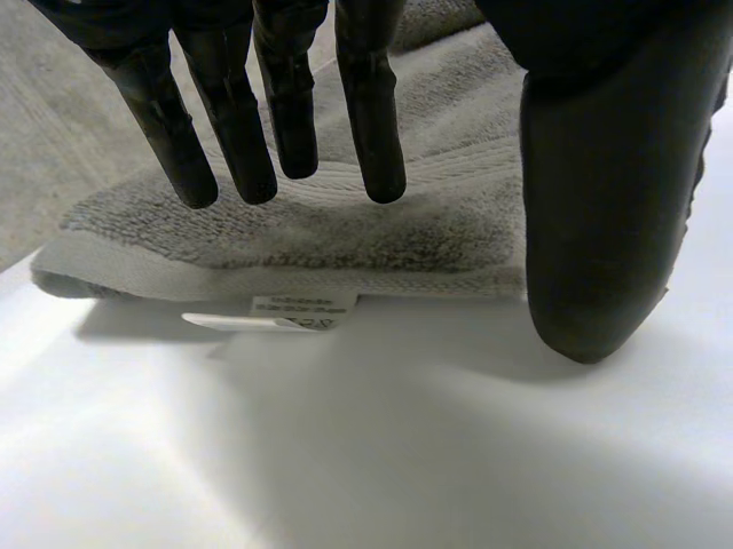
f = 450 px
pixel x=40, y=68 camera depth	486 millimetres
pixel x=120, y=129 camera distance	546 millimetres
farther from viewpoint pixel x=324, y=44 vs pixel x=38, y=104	pixel x=324, y=44
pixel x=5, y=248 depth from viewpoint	485 millimetres
